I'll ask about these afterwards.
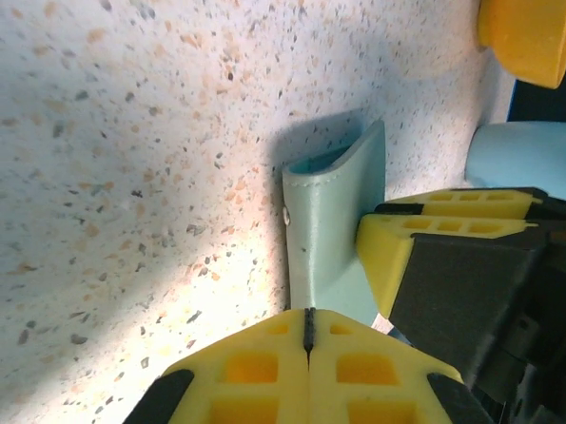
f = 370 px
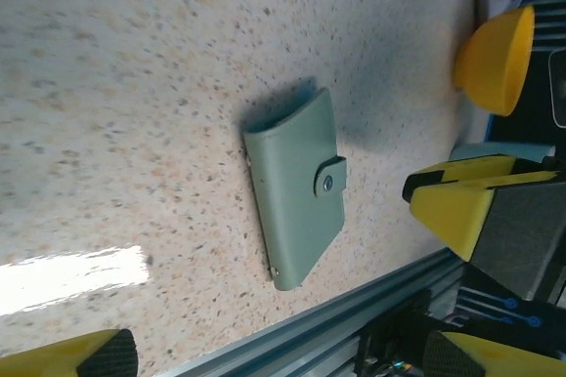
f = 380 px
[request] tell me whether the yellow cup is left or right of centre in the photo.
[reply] right
